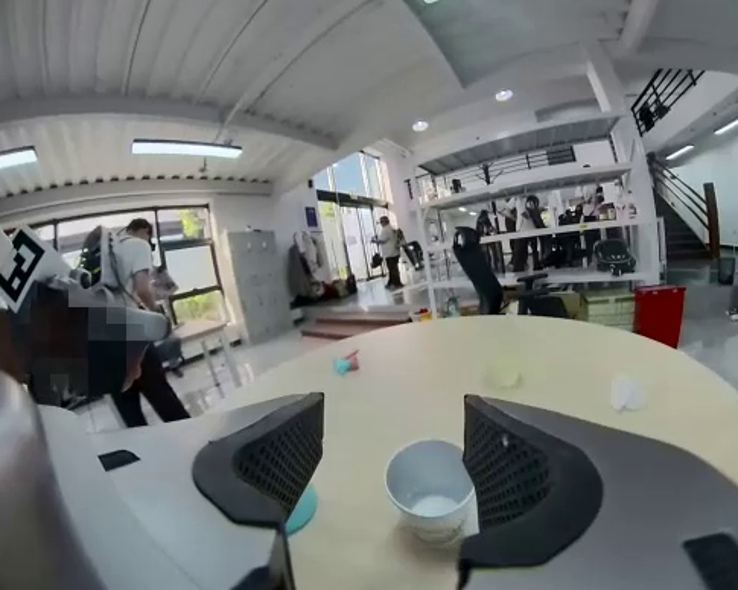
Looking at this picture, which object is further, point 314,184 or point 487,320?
point 314,184

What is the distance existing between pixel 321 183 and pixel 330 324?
359.2cm

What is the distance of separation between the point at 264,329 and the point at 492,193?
3733 mm

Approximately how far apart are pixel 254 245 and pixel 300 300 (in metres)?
1.569

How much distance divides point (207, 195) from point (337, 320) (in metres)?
3.094

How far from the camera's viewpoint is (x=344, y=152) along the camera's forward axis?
9.748ft

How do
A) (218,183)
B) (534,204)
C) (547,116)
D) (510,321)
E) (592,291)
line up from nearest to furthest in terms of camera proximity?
(510,321)
(592,291)
(534,204)
(218,183)
(547,116)

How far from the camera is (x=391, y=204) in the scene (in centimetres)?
645.4

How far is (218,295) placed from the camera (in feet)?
12.298

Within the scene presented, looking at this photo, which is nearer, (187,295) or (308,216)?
(187,295)

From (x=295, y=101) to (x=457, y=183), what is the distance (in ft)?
6.267

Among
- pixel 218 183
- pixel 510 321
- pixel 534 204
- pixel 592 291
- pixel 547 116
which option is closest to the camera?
pixel 510 321

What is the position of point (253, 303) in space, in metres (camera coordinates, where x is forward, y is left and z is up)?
(3.539, 1.872, -0.142)

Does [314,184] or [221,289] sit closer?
[221,289]

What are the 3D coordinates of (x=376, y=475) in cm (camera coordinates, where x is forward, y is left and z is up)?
(24.2, -0.6, -22.2)

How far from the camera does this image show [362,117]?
8.132ft

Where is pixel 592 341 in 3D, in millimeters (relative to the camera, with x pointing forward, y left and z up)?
(376, -495, -109)

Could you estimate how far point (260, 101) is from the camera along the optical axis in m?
1.812

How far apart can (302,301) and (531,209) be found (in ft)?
14.094

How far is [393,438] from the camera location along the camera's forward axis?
301 millimetres

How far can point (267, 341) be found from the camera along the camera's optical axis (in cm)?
365.4

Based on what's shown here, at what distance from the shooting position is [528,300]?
1.195m

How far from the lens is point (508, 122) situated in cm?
526.4
